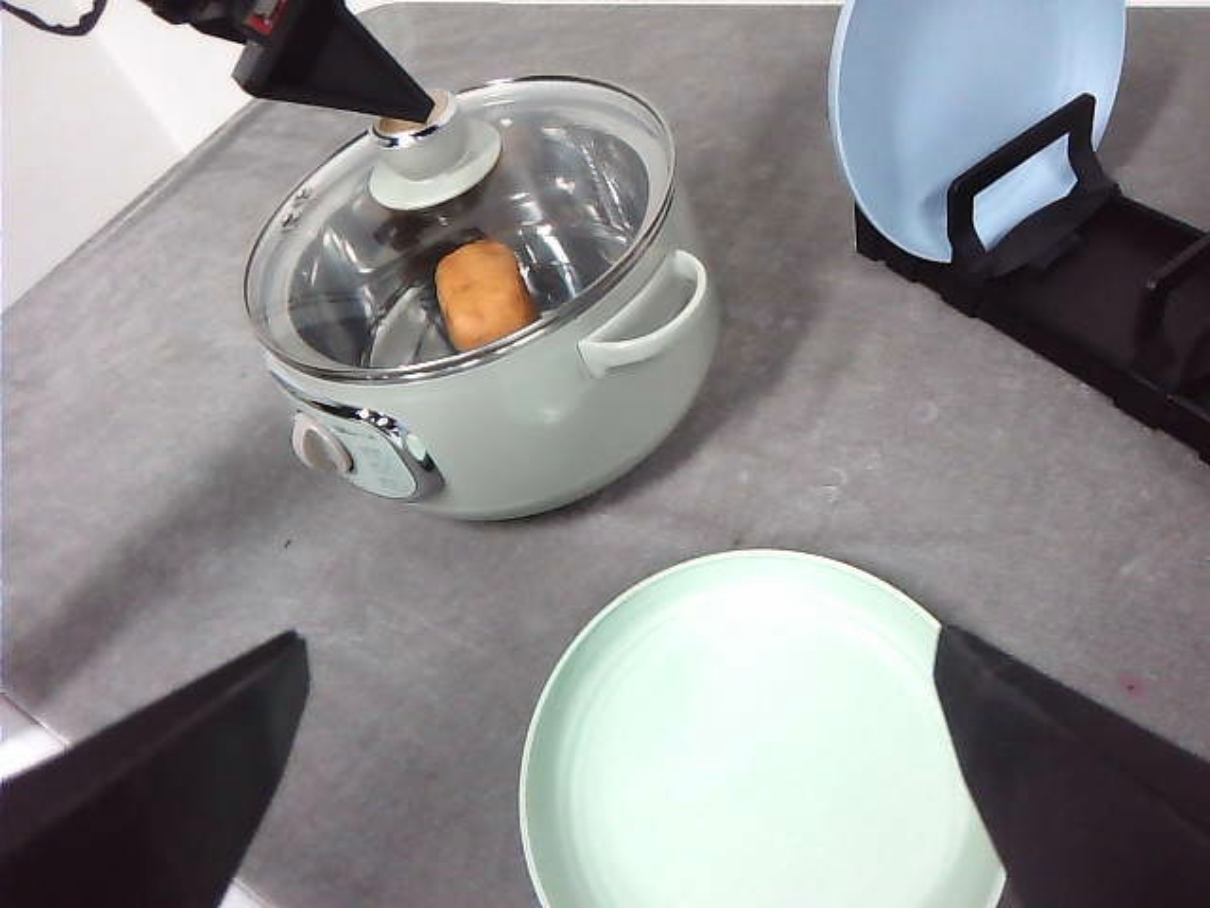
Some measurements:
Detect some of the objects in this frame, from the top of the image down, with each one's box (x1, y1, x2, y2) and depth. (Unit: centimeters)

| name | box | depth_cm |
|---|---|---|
| light blue plate | [828, 0, 1125, 261] | 48.3 |
| glass pot lid | [246, 78, 673, 380] | 50.7 |
| light green electric pot | [246, 78, 718, 518] | 51.5 |
| black dish rack | [856, 95, 1210, 462] | 48.1 |
| orange bread | [435, 240, 539, 350] | 47.5 |
| light green plate | [520, 550, 1004, 908] | 38.0 |

